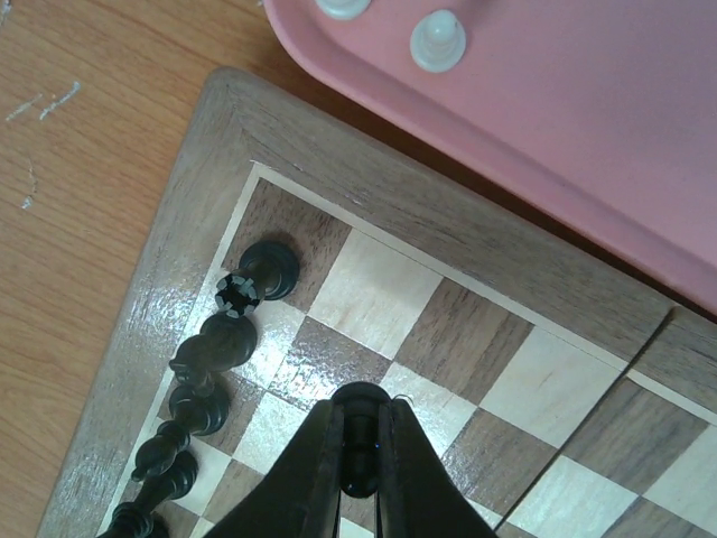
The point at (99, 67) from the point at (249, 66), distance (cm)? Digits only.
5.3
Need to know the nearer one: the point at (77, 362) or the point at (221, 434).
point at (221, 434)
distance camera the point at (199, 378)
In cm, please. Digits only.
11.2
Give me the range from the camera to the point at (202, 508). In cm, please. Digits only.
15.9
I'd like to know the distance between the point at (77, 362) and the point at (199, 378). In cm, please. Digits only.
10.1
